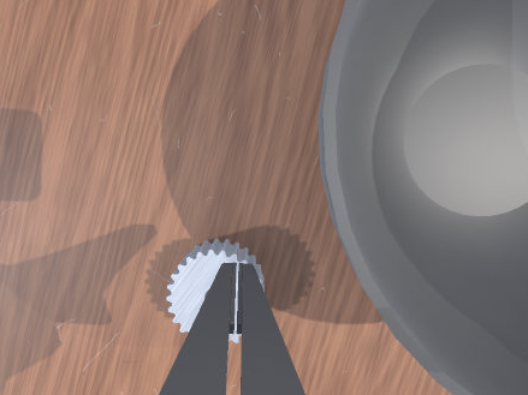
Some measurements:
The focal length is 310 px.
gap fingertips the gear at (x=201, y=277): 46 mm
forward distance from the jaw tips along the gripper's axis to the bowl at (x=467, y=130): 66 mm
gripper lateral delta to the bowl at (x=467, y=130): 104 mm to the right
lateral correction for point (x=18, y=276): left
forward distance from the jaw tips along the gripper's axis to point (x=18, y=276): 45 mm
